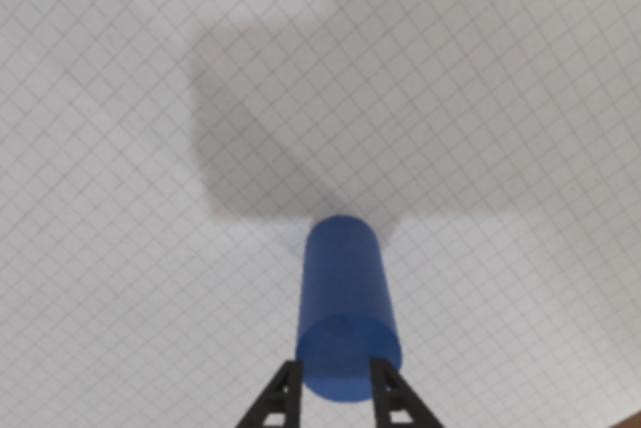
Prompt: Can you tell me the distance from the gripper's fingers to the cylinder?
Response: About 1.7 cm

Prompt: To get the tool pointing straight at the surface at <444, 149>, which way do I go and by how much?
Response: 4.6 cm to the right, then 4.3 cm up

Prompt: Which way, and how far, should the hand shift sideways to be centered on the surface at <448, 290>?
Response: 5.4 cm to the right

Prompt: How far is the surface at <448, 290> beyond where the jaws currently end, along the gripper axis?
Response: About 9.1 cm

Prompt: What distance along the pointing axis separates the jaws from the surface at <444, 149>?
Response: About 9.2 cm

